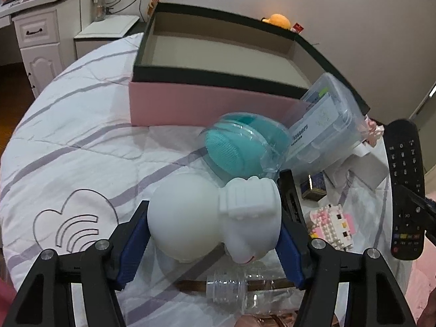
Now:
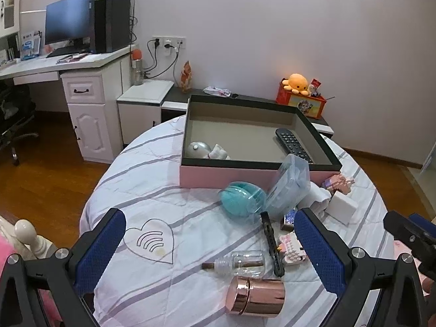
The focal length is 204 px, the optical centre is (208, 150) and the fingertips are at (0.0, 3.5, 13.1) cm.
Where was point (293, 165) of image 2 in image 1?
[338, 91]
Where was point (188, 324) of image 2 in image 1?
out of view
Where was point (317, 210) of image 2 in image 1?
[343, 168]
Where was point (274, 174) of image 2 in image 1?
[292, 106]
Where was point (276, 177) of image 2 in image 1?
[296, 111]
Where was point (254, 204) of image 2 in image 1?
[274, 155]
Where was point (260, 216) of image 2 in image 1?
[278, 178]
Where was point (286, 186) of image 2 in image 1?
[335, 124]
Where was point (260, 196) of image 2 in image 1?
[282, 140]
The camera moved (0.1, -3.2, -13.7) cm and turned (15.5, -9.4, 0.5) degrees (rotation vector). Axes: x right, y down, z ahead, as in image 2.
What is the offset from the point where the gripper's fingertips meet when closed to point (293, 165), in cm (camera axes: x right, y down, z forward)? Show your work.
In image 1: (338, 91)
Lens distortion: too large to triangulate
Depth by eye ≈ 24.2 cm
Right of the camera ≈ 10.7 cm
Down from the camera ≈ 1.9 cm
From the fingertips = (right, down, depth) - fingertips = (10.7, 1.9, 24.2) - (0.0, 3.5, 13.1) = (10.7, -1.6, 11.1) cm
Between the fingers? no
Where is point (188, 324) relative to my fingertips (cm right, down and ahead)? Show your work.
In image 1: out of view, so can't triangulate
Depth by eye ≈ 15.0 cm
Right of the camera ≈ -2.0 cm
Down from the camera ≈ 17.7 cm
From the fingertips = (right, down, depth) - fingertips = (-2.0, 17.7, 15.0) - (0.0, 3.5, 13.1) = (-2.0, 14.2, 1.9) cm
Between the fingers? no
